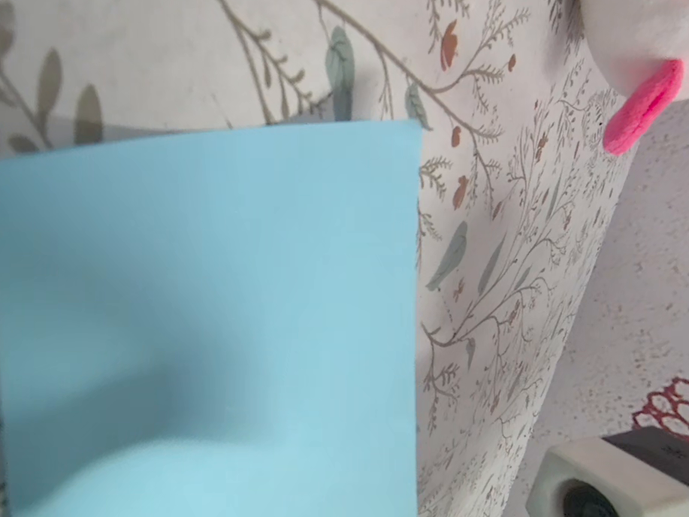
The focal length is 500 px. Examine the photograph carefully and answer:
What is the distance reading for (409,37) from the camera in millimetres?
138

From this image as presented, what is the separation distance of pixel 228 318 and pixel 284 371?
0.063 feet

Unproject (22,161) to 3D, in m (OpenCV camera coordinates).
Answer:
(-0.041, -0.012, 0.058)

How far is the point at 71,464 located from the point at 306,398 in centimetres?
5.1

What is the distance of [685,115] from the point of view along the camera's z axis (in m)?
0.634

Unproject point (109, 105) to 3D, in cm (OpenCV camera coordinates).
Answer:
(-3.3, -2.1, 6.7)

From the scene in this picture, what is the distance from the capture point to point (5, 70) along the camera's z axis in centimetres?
5.4

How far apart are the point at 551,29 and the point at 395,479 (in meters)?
0.185

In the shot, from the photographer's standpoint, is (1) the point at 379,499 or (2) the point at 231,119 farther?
(1) the point at 379,499

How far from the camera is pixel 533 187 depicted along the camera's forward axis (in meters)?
0.291

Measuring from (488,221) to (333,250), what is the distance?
5.84 inches

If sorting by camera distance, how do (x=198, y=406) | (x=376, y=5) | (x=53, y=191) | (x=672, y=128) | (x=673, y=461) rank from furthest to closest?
(x=672, y=128) → (x=673, y=461) → (x=376, y=5) → (x=198, y=406) → (x=53, y=191)

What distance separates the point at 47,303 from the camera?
63mm

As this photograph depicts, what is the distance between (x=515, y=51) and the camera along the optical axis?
0.209 metres

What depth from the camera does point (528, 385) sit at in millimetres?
497

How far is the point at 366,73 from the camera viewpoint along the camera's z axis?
0.125 metres

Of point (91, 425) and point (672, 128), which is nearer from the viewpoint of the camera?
point (91, 425)

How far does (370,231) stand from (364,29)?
42 millimetres

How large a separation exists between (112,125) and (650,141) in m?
0.676

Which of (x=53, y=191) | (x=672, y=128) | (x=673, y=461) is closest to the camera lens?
(x=53, y=191)

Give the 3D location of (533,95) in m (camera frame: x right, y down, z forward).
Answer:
(0.074, -0.062, 0.243)

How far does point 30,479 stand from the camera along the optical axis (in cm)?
6.7

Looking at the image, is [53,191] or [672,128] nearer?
[53,191]
